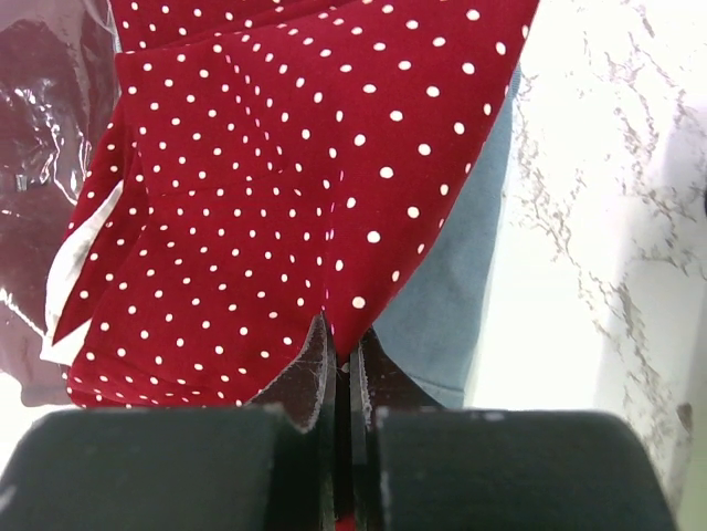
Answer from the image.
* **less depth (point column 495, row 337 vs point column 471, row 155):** point column 471, row 155
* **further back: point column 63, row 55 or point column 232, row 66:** point column 63, row 55
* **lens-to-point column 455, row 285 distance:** 21.7 centimeters
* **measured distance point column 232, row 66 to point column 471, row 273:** 14.9 centimeters
